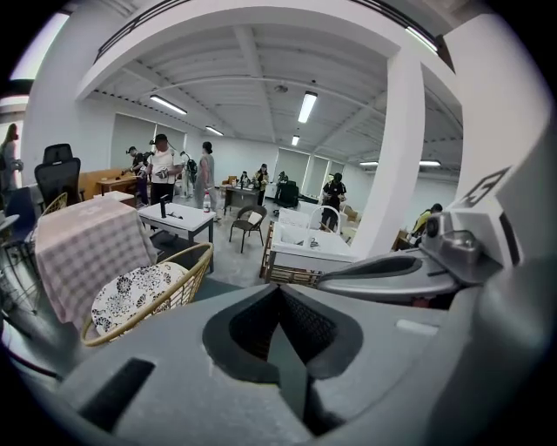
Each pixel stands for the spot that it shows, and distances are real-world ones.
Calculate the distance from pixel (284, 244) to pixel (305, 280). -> 0.991 meters
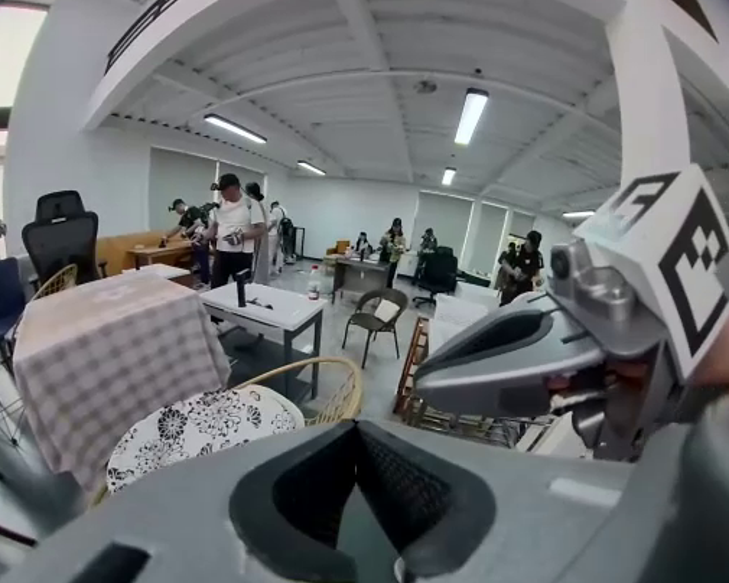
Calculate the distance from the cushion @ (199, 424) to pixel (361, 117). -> 3.862 meters
